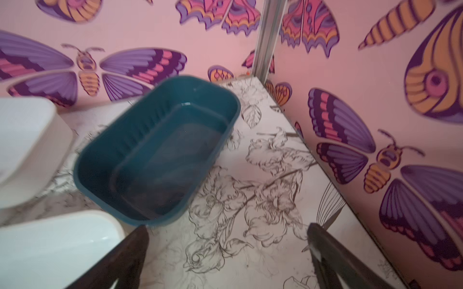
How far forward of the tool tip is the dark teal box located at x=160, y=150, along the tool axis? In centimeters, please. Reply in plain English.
The fingertips would draw even with the dark teal box located at x=160, y=150 after a forward move of 20.6 cm.
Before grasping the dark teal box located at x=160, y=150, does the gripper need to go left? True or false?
True
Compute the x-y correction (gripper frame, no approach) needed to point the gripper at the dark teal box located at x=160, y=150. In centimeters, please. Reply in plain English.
In the gripper's own frame, pointing the fingers straight at the dark teal box located at x=160, y=150 calls for a shift of 13.0 cm left and 6.3 cm down.
